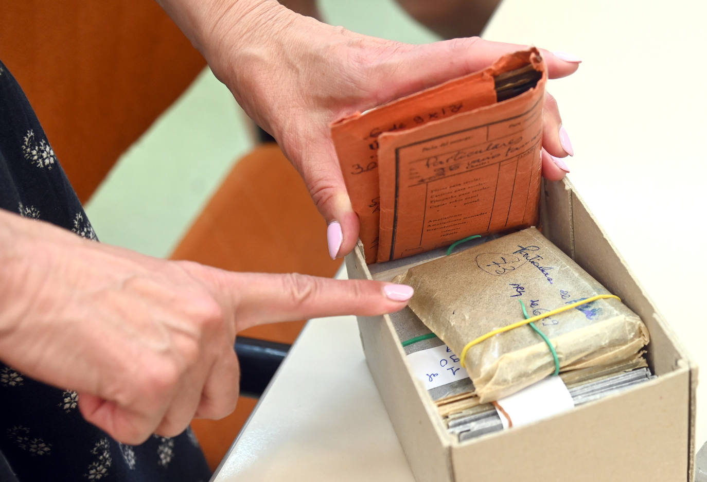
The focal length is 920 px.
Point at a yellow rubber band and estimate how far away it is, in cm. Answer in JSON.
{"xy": [531, 320], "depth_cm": 40.5}
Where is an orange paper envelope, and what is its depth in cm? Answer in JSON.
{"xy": [444, 163], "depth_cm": 41.0}
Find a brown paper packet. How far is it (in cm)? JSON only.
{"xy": [495, 304], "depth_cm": 41.9}
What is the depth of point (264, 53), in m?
0.53
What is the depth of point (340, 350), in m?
0.53
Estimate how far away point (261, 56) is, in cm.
52.9
